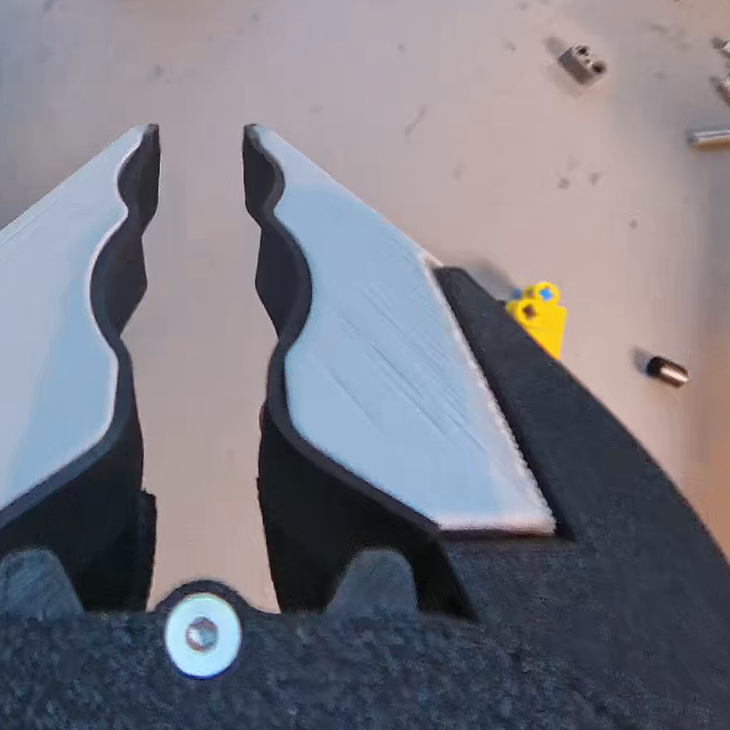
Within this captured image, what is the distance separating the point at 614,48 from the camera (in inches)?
10.27

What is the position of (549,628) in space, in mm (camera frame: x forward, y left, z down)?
(68, -13, 20)

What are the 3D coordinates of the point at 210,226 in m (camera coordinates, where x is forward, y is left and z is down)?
(0.199, 0.049, -0.043)

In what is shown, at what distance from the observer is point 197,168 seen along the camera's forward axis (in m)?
0.199

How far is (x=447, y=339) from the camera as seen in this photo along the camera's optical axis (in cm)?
9.0

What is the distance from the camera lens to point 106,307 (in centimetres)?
8.8

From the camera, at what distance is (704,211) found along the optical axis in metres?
0.264

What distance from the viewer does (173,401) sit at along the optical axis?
192mm

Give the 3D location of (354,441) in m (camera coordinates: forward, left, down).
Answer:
(0.076, 0.002, 0.007)

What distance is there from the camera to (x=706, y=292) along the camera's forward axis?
0.259 m

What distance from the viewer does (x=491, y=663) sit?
2.37 inches

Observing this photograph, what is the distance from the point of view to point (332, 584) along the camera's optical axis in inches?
7.94
